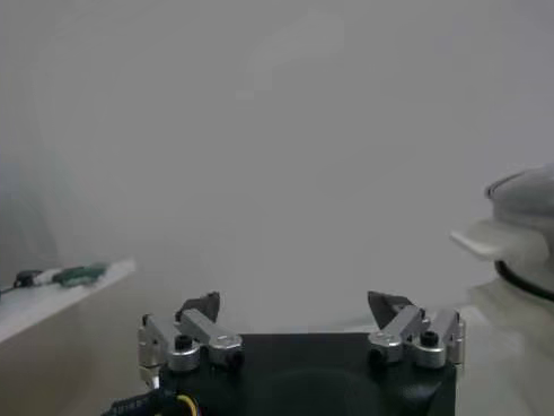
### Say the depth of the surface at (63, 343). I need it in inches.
about 30.9 in

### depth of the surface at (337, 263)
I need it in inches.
about 26.0 in

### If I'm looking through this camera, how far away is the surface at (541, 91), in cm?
about 57.1 cm

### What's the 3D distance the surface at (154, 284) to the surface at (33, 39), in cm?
about 52.1 cm

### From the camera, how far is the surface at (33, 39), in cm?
about 70.1 cm

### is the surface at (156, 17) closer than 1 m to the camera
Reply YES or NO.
YES

